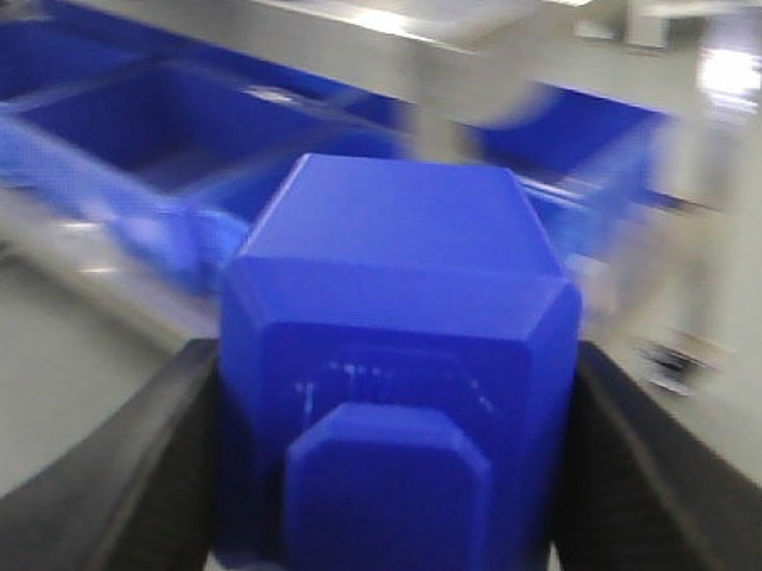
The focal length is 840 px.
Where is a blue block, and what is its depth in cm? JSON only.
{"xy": [396, 323], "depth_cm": 9.8}
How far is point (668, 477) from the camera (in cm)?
8.3
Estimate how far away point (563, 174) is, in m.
1.320
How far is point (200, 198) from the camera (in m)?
1.147
